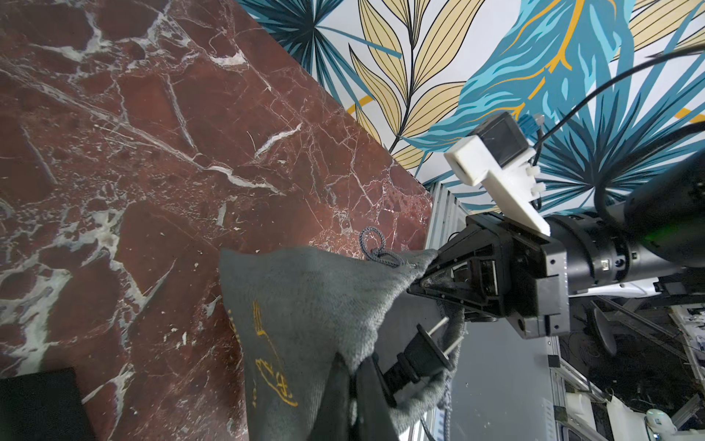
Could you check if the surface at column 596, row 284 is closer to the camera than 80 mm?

nope

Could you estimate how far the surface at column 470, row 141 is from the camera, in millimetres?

178 mm

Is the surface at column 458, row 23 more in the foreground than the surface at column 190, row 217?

nope

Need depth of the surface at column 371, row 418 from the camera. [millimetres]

63 mm

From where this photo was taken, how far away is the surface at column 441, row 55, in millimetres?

483 mm

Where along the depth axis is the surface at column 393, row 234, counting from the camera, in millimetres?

522 mm

